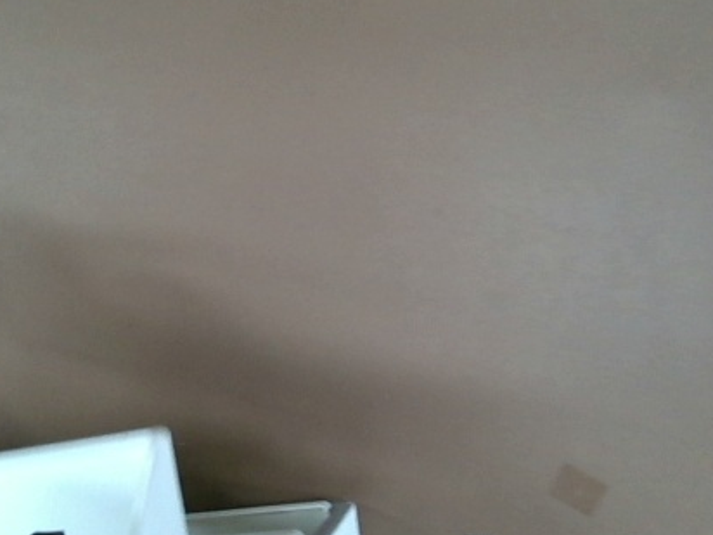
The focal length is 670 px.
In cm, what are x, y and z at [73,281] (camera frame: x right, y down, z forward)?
(-21.7, 1.1, 50.0)

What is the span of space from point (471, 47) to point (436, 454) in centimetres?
27.1

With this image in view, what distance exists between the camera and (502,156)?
17.69 inches

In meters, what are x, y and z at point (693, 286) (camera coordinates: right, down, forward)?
(0.207, 0.012, 0.425)

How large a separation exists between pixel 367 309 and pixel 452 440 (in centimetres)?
10.5

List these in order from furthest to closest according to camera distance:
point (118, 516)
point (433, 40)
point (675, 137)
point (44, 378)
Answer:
point (44, 378), point (433, 40), point (675, 137), point (118, 516)

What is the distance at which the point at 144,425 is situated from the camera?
484mm

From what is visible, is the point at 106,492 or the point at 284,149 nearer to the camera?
the point at 106,492

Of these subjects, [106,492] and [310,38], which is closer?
[106,492]

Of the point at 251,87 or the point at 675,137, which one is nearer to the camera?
the point at 675,137

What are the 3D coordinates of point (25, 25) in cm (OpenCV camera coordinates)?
(-26.0, -19.0, 51.8)

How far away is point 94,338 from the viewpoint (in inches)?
19.47

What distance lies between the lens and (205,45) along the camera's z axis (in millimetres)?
490

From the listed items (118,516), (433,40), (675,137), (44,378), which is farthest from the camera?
(44,378)

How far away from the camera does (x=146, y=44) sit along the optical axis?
498 millimetres

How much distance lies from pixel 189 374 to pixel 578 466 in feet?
0.897

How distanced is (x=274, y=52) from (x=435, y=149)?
5.31 inches

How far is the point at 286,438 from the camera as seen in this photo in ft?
1.525

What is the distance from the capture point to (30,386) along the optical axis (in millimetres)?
502

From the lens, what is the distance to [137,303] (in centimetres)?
48.9

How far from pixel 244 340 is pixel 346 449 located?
0.345ft

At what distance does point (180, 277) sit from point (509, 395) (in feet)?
0.804

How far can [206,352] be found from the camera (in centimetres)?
47.8
